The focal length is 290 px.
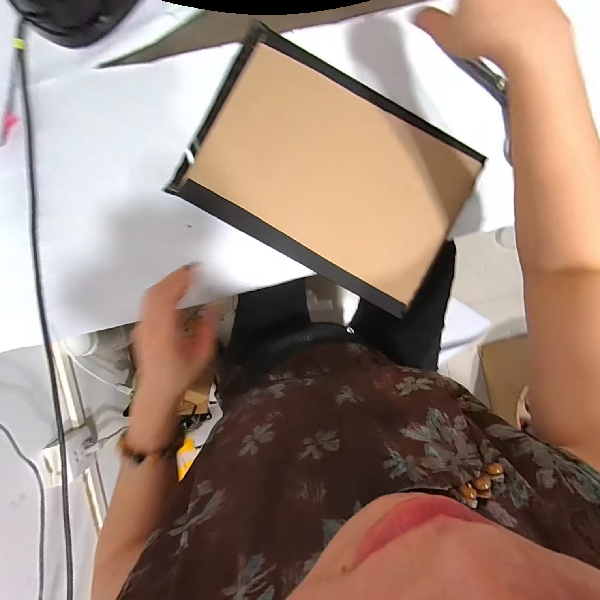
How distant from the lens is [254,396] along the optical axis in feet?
1.018

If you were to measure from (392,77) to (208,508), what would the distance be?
21.86 inches

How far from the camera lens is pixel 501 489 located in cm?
18.3

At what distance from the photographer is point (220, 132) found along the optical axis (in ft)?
1.314

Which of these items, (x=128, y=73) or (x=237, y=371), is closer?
(x=128, y=73)

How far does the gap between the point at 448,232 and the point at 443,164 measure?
9.6 cm

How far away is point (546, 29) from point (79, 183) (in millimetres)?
534

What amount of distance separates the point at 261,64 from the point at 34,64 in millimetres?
301

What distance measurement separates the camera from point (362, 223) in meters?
0.427

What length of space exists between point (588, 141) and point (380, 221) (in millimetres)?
217

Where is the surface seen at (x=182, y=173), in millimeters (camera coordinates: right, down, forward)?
(-161, -173, 402)

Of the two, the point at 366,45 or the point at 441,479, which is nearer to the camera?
the point at 441,479

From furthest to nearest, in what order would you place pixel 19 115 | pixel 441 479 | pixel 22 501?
pixel 22 501 > pixel 19 115 > pixel 441 479

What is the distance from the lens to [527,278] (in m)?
0.333

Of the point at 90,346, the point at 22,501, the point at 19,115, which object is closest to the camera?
the point at 19,115

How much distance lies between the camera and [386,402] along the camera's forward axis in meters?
0.272

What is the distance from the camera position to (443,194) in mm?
415

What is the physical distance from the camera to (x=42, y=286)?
40.4cm

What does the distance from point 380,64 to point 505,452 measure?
49.4cm

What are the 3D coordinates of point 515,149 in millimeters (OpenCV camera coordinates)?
(218, -153, 297)

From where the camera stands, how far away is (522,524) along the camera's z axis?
0.546ft

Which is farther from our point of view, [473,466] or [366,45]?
[366,45]

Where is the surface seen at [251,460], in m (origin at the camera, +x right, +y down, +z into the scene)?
(-0.041, 0.134, 0.245)
